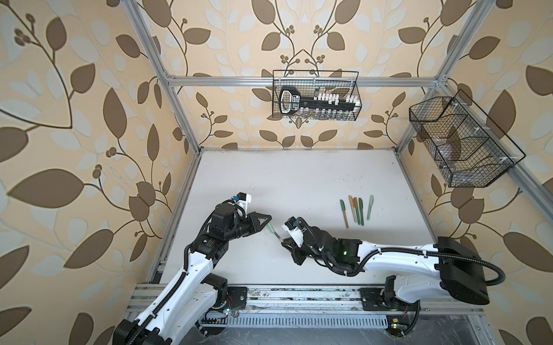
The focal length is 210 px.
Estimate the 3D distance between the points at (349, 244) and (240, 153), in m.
0.842
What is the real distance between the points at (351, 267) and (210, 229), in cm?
40.4
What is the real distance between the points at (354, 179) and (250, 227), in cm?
62.9
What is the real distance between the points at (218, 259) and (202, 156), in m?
0.775
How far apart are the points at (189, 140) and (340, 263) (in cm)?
104.2
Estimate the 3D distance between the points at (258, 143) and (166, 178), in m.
0.512
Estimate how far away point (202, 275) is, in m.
0.533
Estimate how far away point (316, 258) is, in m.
0.641
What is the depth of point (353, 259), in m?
0.552
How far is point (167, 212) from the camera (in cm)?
100.2
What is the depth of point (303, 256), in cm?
68.6
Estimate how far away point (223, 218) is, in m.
0.598
